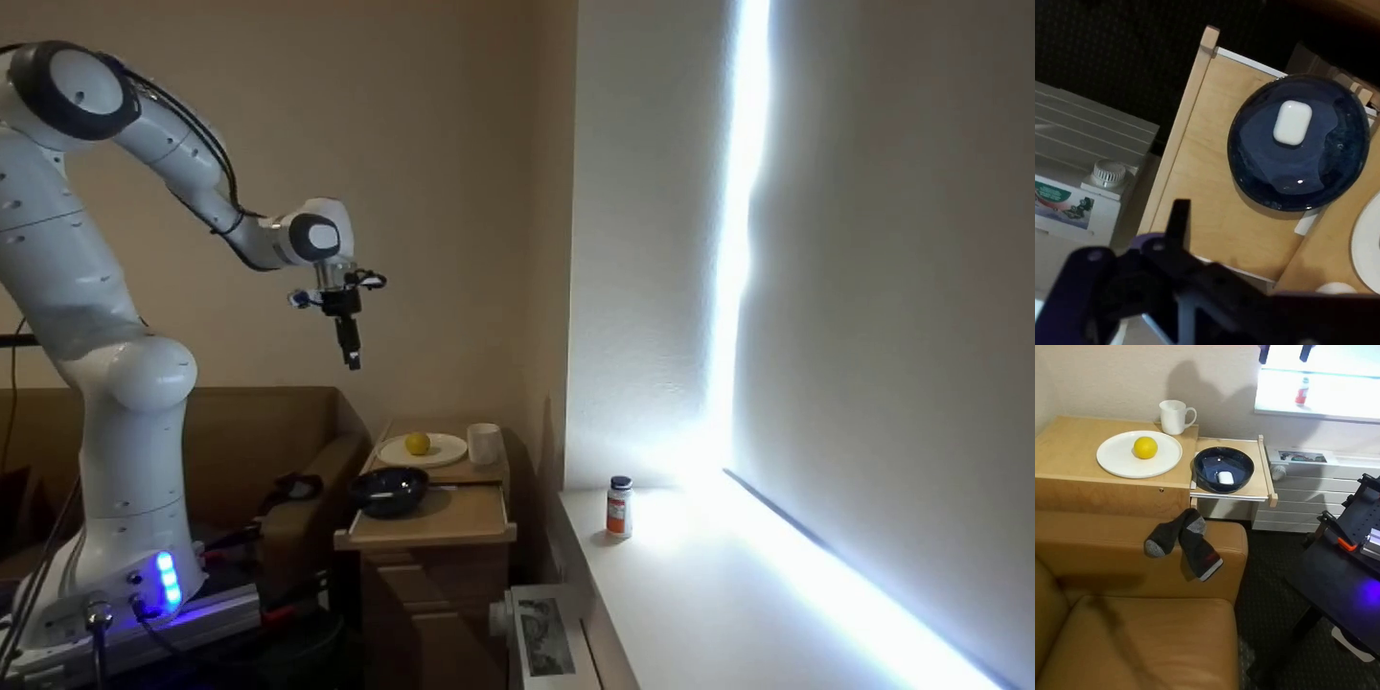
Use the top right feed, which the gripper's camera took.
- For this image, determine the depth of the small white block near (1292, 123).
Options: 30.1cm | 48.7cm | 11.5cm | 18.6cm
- 48.7cm
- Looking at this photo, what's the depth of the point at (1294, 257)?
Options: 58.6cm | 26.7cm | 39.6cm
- 58.6cm
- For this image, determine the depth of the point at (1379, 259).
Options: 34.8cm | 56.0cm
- 56.0cm
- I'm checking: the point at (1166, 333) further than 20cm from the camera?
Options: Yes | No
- No
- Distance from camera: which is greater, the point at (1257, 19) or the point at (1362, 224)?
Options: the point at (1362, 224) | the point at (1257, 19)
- the point at (1257, 19)
